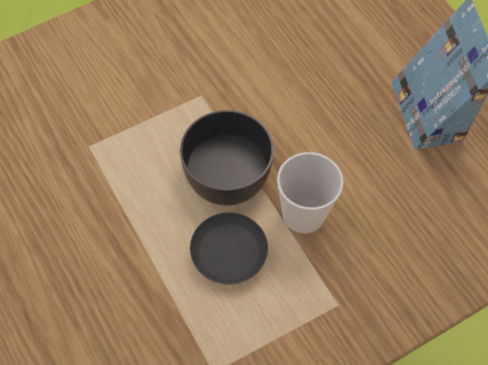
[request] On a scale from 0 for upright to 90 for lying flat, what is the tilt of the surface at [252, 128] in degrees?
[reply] 4
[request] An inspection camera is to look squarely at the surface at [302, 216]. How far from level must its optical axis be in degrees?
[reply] 8
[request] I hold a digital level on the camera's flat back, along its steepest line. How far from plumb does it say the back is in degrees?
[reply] 61
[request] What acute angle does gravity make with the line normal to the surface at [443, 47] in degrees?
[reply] 66
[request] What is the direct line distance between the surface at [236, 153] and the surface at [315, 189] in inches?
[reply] 6
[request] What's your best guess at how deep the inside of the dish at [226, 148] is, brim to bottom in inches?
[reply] 2
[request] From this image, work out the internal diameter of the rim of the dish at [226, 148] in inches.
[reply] 5
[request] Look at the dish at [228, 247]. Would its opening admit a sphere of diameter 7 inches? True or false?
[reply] false
